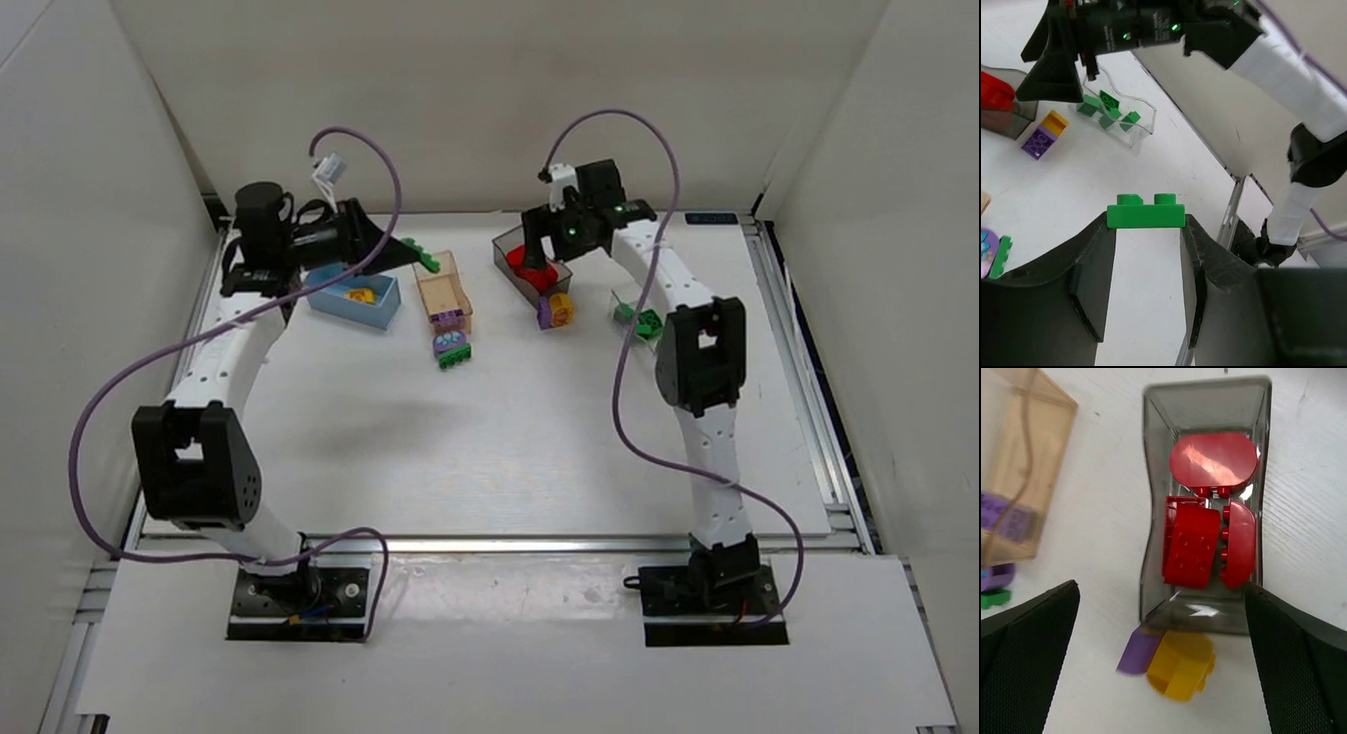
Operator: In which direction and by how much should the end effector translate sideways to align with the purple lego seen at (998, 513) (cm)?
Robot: left 15.1
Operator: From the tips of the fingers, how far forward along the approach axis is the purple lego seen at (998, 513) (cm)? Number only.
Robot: 11.4
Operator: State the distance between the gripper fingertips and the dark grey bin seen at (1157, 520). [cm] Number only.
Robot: 8.6
